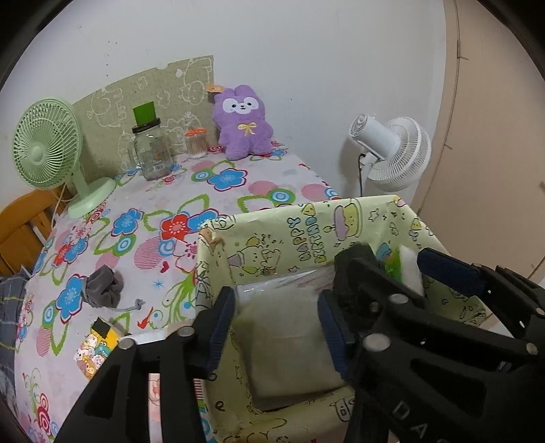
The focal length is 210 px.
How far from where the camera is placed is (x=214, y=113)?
1.497ft

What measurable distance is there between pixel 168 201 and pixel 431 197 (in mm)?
1245

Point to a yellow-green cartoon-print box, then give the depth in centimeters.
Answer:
[307, 218], 18.0 centimeters

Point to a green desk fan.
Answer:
(51,150)

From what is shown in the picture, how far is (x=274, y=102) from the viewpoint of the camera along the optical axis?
1.791ft

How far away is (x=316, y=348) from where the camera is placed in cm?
14.6

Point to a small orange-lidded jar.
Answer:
(197, 143)

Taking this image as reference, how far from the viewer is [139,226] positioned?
31.7 cm

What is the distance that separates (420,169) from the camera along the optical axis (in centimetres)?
50.1

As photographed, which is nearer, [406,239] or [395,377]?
[395,377]

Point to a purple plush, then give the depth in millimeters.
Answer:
(244, 123), 447 millimeters

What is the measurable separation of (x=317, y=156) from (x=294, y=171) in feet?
1.198

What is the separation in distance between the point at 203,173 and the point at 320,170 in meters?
0.499

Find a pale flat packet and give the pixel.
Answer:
(286, 341)

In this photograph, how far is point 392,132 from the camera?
0.559 meters

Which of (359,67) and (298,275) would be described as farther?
(359,67)

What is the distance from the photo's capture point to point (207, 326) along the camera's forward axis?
79 mm

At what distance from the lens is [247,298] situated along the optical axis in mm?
207

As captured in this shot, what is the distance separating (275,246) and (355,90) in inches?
28.63

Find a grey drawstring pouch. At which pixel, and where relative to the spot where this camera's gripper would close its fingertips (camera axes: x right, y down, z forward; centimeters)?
(104, 288), offset (-20.9, 2.7, 5.8)

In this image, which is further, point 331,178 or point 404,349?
point 331,178

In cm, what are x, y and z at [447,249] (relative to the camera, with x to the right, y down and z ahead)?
(96.7, 6.1, 87.8)

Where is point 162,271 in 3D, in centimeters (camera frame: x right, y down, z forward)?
(-15.1, 4.5, 25.0)
